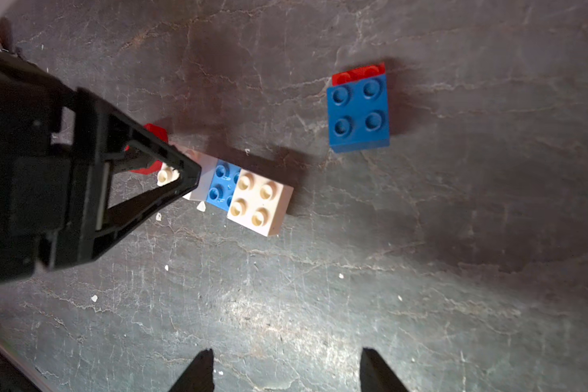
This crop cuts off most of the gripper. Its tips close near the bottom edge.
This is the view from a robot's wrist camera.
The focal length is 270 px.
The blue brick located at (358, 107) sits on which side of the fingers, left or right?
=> right
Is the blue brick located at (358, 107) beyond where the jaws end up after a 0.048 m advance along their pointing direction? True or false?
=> True.
